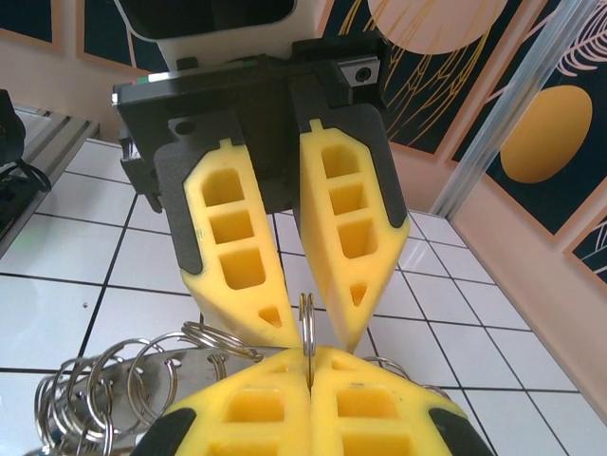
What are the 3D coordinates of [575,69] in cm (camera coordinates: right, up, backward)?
(46.5, 27.7, -63.4)

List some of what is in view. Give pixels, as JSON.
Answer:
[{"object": "flat grey metal keyring", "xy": [104, 385]}, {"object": "thin silver split ring", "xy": [306, 318]}]

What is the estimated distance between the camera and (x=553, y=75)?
0.67 meters

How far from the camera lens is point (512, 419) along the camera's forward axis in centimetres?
42.1

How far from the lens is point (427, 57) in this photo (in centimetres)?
66.2

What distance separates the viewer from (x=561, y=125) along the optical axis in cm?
64.0

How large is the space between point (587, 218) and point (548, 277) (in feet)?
0.36

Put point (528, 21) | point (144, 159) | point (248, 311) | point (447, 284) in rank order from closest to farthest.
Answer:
point (248, 311) < point (144, 159) < point (447, 284) < point (528, 21)

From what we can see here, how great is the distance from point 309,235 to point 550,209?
0.65m

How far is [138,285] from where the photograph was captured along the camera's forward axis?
0.40 meters

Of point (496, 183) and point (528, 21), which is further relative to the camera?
point (496, 183)

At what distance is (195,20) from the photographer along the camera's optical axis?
105 millimetres

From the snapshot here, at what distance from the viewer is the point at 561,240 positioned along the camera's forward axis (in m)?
0.60

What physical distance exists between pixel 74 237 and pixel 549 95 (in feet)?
2.59

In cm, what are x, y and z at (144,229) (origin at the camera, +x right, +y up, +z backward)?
(-19.9, 0.3, -46.9)

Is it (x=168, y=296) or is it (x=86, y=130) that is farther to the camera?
(x=86, y=130)

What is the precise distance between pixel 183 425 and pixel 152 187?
0.10 metres

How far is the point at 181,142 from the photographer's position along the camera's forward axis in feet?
0.36
